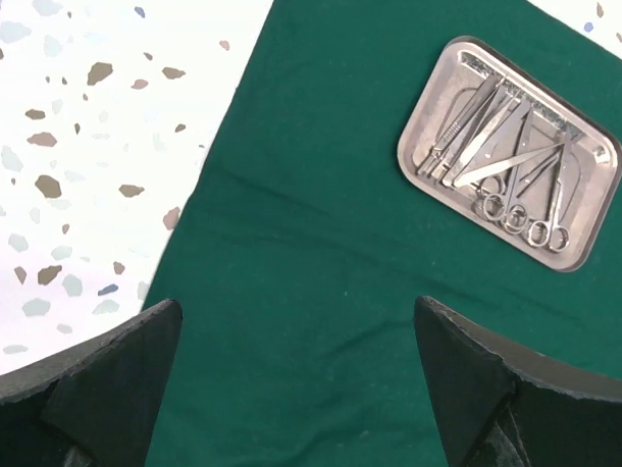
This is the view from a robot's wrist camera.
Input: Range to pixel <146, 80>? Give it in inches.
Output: 13.3 in.
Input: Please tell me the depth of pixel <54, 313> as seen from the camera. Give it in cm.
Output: 32.1 cm.
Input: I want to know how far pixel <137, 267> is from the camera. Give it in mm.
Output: 334 mm.
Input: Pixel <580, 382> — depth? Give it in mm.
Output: 70 mm.
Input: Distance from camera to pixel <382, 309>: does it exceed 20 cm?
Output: Yes.
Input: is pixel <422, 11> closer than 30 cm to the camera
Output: No.
